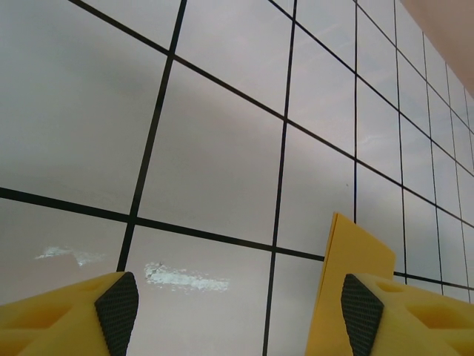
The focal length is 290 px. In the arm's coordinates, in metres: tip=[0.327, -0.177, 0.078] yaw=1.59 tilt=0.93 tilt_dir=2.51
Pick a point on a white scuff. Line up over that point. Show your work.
White scuff: pixel (158, 274)
Spot straight below the gripper: (150, 272)
Gap right in the picture ≈ 0.005 m
Gap up in the picture ≈ -0.001 m
Picture right, in the arm's axes = (cos(yaw), sin(yaw)) = (cos(1.59), sin(1.59)) = (-0.019, 1.000)
Picture up, in the arm's axes = (-sin(yaw), cos(yaw)) = (-1.000, -0.019)
Move = gap right × picture right + gap up × picture up = 0.005 × (-0.019, 1.000) + (-0.001) × (-1.000, -0.019) = (0.001, 0.005) m
Goal = tip + move = (0.327, -0.177) + (0.001, 0.005) = (0.328, -0.172) m
Distance to move = √(0.001² + 0.005²) = 0.005 m
Lined up before the move (within 0.02 m)? 0.005 < 0.02, so yes
